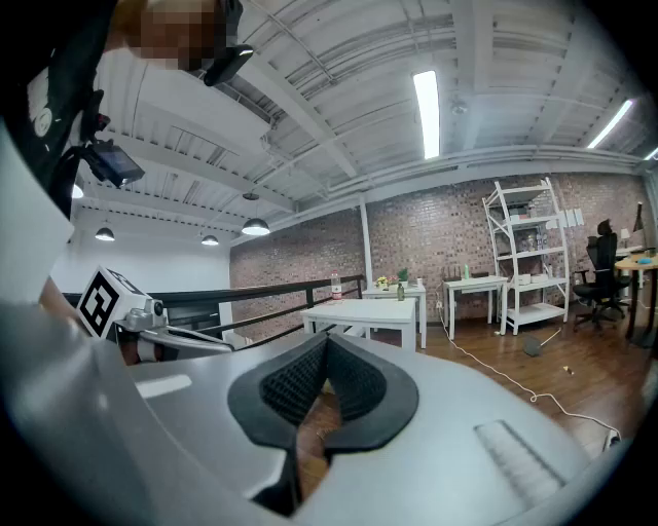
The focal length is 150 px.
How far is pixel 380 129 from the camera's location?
1548 millimetres

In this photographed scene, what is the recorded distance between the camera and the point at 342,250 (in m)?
2.352

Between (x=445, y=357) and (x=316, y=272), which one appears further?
(x=316, y=272)

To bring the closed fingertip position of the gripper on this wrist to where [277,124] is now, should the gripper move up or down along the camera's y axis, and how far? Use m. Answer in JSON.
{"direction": "up", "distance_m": 1.547}

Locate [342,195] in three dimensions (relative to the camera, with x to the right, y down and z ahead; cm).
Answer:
(19.0, -101.9, 244.2)

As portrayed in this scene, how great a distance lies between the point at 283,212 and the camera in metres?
3.140

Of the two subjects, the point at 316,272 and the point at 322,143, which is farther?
the point at 316,272

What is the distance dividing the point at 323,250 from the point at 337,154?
141.4 centimetres

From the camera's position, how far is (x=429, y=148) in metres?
1.385

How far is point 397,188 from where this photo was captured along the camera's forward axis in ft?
6.745

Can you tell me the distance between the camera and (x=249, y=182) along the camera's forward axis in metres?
2.272

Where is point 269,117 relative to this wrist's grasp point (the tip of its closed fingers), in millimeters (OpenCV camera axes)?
(-658, -1580, 1184)

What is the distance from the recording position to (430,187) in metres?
1.825

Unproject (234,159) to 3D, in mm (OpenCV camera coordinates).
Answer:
(-1338, -1370, 1762)

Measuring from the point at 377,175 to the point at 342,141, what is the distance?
69.3cm

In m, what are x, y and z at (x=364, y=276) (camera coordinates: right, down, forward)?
(0.470, 0.265, 2.175)

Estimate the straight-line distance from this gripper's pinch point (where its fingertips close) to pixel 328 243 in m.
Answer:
2.385

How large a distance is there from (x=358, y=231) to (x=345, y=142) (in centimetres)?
124.5

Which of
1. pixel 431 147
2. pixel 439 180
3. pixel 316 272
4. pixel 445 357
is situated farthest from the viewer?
pixel 316 272

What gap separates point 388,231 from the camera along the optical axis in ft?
6.752

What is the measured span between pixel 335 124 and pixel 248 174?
4.955 ft

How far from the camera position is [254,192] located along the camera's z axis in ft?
7.771

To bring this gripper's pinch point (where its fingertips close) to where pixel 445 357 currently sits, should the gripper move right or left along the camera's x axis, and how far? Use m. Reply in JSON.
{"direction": "right", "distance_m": 0.919}

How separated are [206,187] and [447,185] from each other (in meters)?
3.777

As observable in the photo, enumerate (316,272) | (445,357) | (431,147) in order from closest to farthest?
1. (445,357)
2. (431,147)
3. (316,272)

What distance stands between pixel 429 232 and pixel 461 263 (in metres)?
0.555
